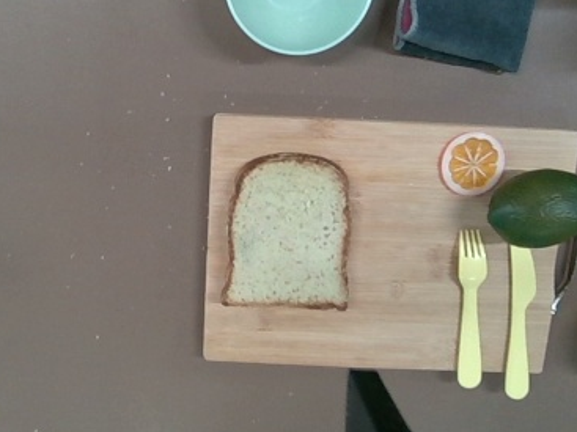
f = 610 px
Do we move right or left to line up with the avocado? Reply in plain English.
For the avocado, it's right.
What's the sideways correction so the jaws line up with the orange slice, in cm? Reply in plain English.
24.5 centimeters right, roughly.
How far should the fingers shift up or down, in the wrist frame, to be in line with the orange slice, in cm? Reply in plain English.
Target offset 1.9 centimeters up.
